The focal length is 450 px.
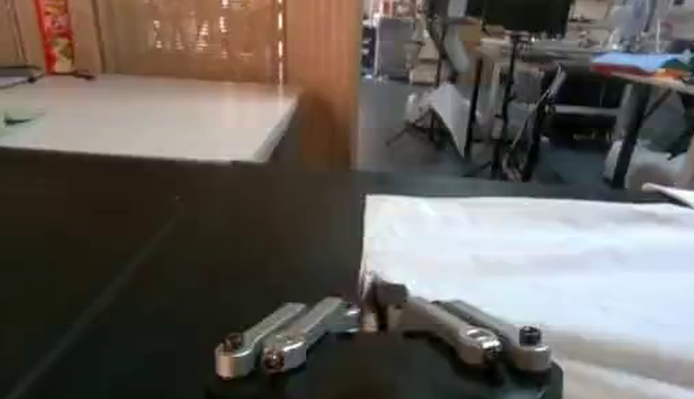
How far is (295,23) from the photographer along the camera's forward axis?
1087mm

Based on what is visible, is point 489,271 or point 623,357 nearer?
point 623,357

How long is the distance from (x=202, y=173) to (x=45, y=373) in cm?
30.5

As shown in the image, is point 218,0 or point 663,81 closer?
point 218,0

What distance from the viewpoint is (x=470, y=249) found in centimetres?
38.8

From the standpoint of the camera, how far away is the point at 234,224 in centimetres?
42.7

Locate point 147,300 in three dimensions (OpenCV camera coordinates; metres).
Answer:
(-0.141, 0.071, 0.320)

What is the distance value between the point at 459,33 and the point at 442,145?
1071 mm

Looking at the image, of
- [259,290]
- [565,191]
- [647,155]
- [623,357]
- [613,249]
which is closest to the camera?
[623,357]

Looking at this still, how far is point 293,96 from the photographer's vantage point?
0.993 meters

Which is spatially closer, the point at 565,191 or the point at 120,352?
the point at 120,352

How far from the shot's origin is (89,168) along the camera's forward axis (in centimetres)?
53.1

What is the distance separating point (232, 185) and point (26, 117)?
0.439 m

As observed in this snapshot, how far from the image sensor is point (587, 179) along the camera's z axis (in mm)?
2979

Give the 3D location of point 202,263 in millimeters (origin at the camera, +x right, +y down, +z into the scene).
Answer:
(-117, 52, 366)

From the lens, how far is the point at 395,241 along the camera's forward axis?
39.8 centimetres

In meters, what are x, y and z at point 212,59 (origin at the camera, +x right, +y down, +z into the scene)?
(-0.355, -0.371, 1.175)

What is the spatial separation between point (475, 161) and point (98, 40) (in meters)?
2.548

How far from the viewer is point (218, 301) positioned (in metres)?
0.322

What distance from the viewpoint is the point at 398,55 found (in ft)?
20.826

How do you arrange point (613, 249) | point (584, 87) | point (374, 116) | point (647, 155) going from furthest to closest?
1. point (374, 116)
2. point (584, 87)
3. point (647, 155)
4. point (613, 249)

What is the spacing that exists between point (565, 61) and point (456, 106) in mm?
1239

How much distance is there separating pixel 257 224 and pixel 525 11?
6.746ft
